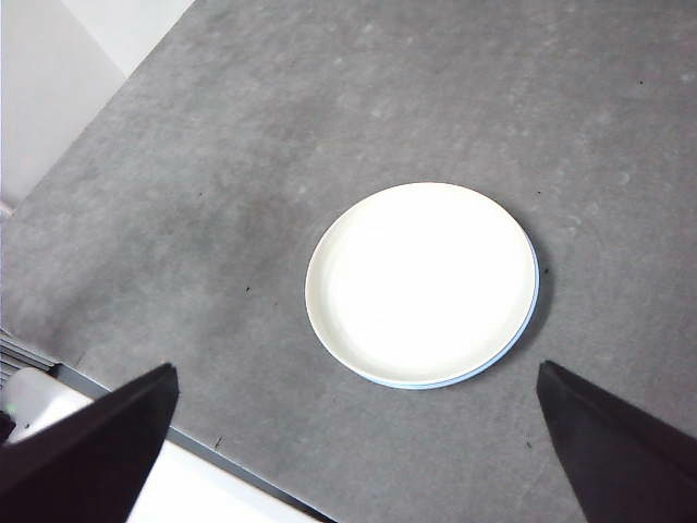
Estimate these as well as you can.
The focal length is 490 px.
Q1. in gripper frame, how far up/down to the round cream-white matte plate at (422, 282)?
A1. down by 11.3 cm

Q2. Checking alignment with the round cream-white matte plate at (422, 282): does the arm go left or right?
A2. right

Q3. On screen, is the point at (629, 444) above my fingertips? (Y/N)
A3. N

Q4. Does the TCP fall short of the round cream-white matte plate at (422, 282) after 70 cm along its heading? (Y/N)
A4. N

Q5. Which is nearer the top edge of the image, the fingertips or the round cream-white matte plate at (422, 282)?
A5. the round cream-white matte plate at (422, 282)

